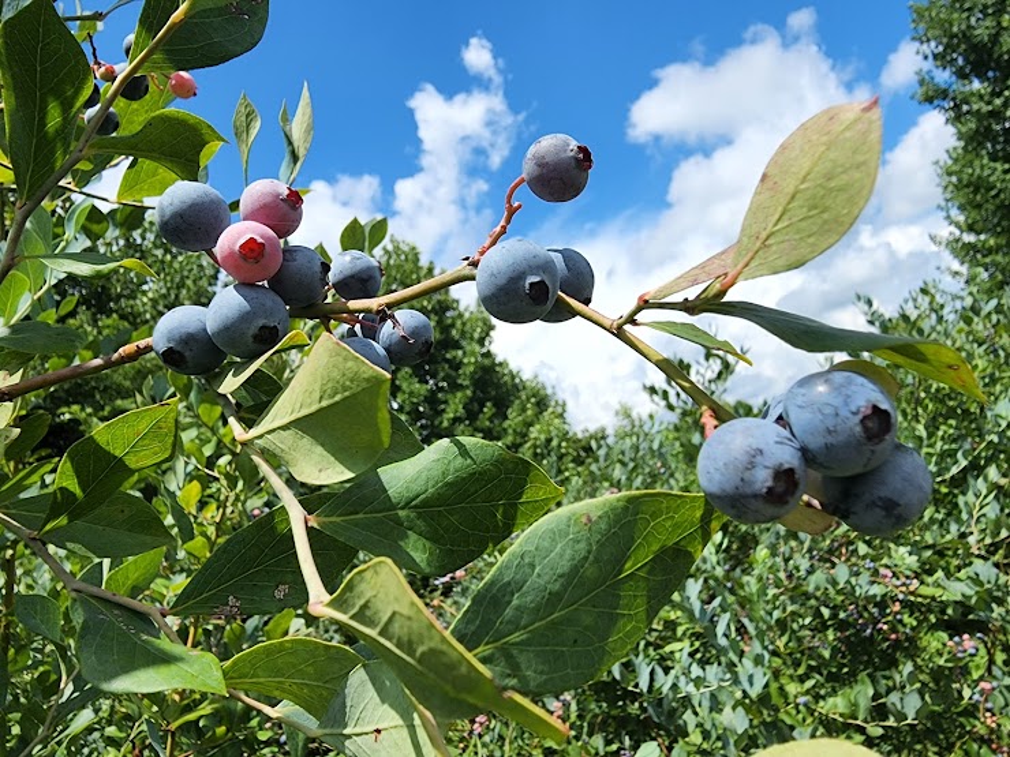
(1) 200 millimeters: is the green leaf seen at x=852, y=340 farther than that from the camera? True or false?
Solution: False
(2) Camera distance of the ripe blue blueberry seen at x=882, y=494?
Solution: About 154 millimeters from the camera.
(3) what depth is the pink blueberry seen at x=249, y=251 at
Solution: Maybe 197 millimeters.
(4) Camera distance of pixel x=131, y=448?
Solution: The camera is 213 millimeters from pixel x=131, y=448.
